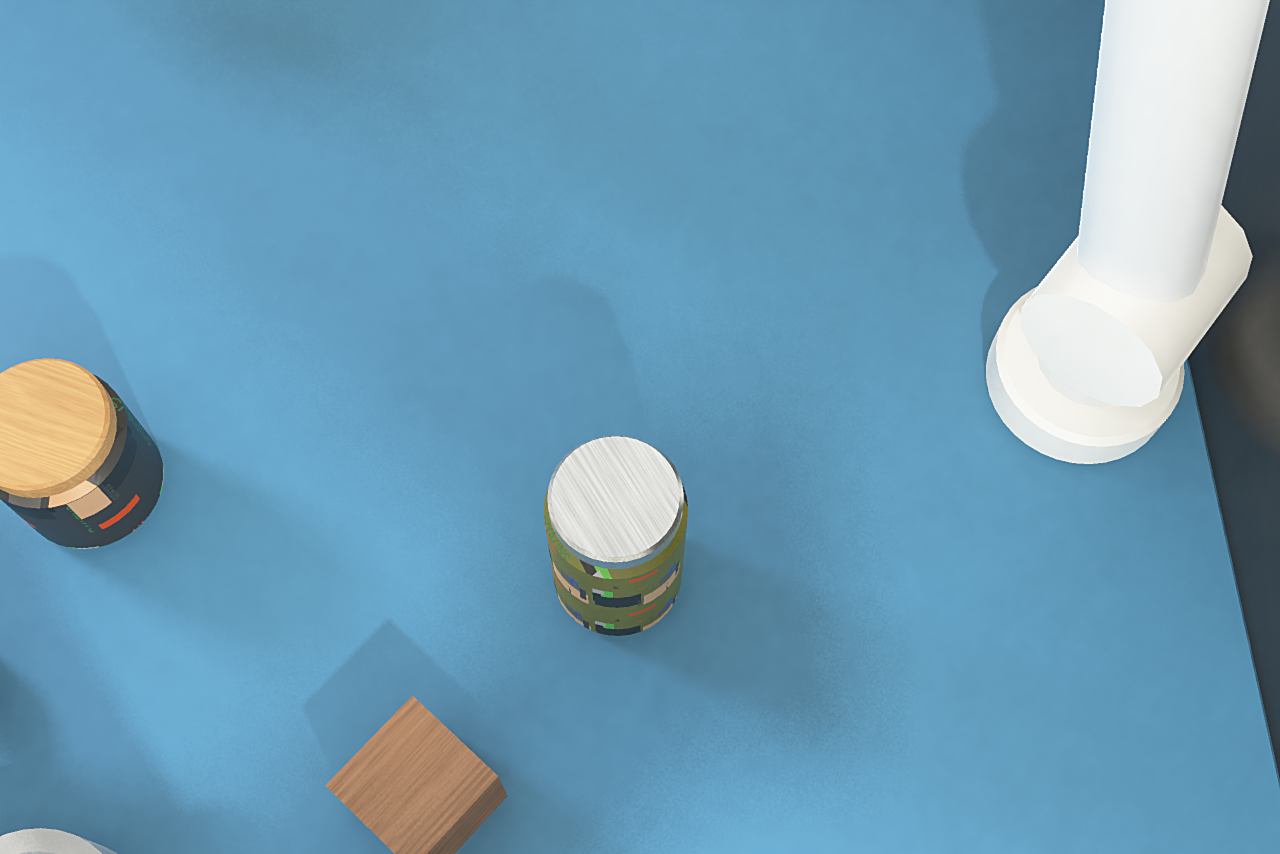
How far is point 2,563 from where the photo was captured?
0.85m

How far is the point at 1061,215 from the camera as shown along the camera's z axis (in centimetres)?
93.9

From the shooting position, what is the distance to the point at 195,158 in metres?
0.95

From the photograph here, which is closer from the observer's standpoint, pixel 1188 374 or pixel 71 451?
pixel 71 451

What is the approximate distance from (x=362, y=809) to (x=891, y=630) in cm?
30.3

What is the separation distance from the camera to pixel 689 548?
853 mm

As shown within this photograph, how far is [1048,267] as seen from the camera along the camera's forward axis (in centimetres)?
92.4

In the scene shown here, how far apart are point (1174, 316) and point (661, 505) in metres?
0.27

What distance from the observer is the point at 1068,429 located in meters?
0.84

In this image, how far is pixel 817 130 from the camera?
96.2 centimetres

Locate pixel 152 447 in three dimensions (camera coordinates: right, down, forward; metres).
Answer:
(-0.276, 0.012, 0.848)

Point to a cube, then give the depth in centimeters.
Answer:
[418,785], 74.1 centimeters

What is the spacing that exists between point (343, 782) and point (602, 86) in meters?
0.48

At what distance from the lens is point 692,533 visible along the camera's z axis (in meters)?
0.86

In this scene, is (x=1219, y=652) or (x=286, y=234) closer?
(x=1219, y=652)

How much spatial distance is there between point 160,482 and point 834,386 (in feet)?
1.30

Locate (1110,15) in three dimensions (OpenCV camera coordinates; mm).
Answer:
(194, -170, 617)

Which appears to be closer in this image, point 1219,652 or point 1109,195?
point 1109,195
